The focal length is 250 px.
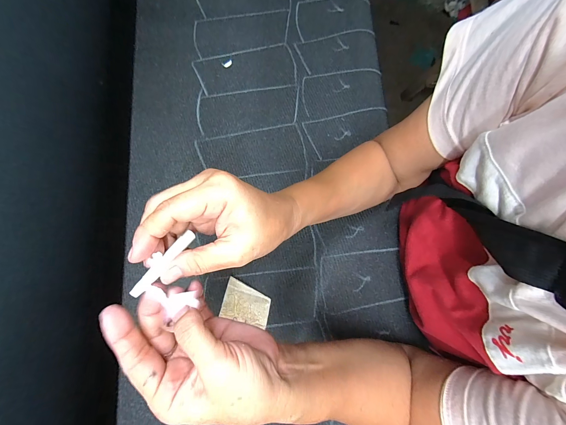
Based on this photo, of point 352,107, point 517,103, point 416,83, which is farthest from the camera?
point 416,83

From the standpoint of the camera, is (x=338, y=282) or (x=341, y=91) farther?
(x=341, y=91)

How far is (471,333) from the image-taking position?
0.692 ft

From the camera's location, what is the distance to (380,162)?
0.973 feet

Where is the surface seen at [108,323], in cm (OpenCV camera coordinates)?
(-10.6, 6.7, 15.2)

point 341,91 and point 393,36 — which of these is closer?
point 341,91

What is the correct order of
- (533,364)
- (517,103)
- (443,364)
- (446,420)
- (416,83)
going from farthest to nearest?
(416,83), (443,364), (446,420), (517,103), (533,364)

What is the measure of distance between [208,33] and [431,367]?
0.58m

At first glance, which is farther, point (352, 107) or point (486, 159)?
point (352, 107)

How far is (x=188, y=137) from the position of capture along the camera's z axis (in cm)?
40.4

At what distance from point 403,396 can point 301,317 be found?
140mm

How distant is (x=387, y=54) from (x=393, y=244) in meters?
1.32

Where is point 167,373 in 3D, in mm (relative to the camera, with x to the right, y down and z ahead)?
(-75, 104, 163)

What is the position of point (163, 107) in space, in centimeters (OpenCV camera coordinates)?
(-19.4, -17.0, 41.0)

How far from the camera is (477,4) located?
1.27 m

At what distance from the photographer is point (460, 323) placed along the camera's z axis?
0.738 ft

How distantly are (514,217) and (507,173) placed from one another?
0.04 meters

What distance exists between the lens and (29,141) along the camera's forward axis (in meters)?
0.56

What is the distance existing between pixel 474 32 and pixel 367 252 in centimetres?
25.9

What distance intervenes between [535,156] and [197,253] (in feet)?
0.81

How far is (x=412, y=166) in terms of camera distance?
0.29 meters

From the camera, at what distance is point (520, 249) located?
0.18 m

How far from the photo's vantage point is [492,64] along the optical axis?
0.617 feet
